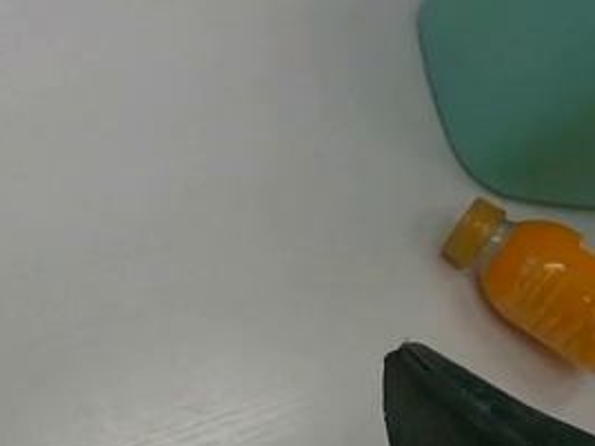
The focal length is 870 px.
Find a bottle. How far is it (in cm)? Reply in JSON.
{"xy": [560, 296], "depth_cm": 47.4}
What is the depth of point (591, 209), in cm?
59.3
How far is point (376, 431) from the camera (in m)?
0.459
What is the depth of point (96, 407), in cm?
41.3
